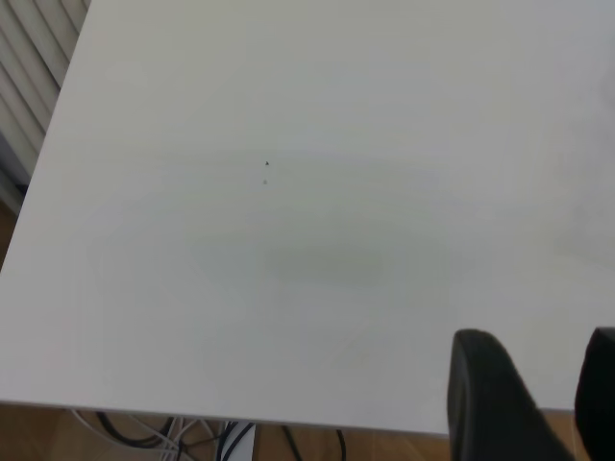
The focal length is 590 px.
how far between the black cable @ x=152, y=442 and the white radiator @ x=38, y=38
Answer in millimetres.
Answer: 685mm
